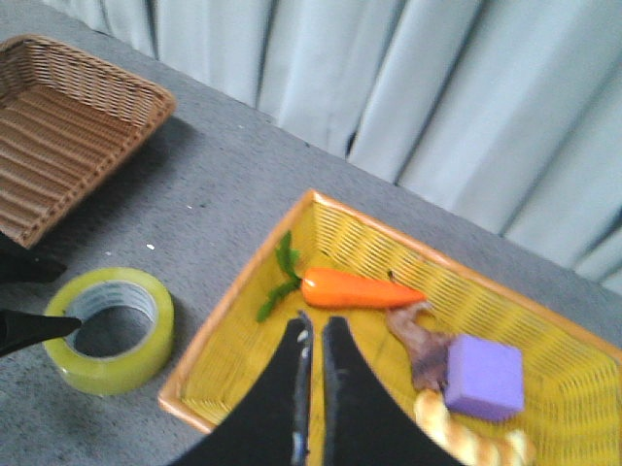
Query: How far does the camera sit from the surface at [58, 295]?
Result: Somewhere near 0.438 metres.
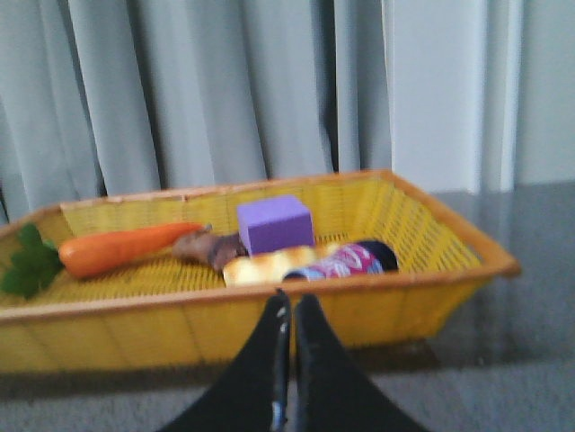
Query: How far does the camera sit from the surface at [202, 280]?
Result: Somewhere near 0.409 metres.
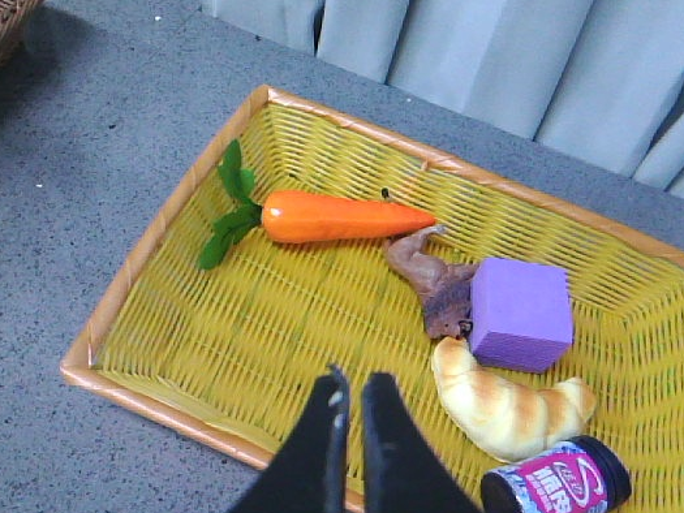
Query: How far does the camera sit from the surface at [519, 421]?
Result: Somewhere near 0.411 metres.
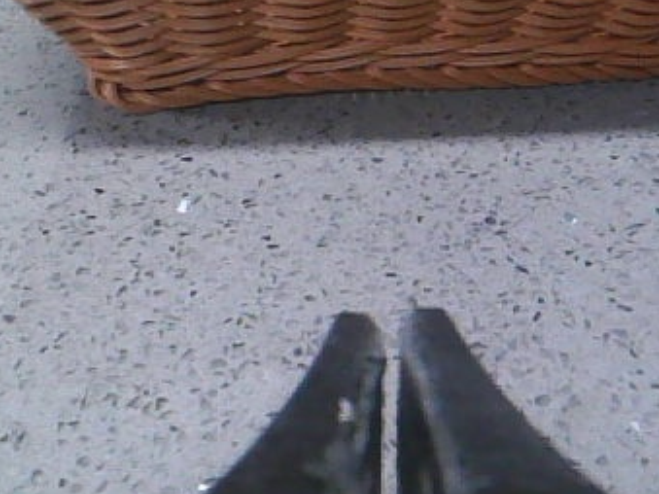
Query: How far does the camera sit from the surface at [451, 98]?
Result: Somewhere near 0.250 metres.
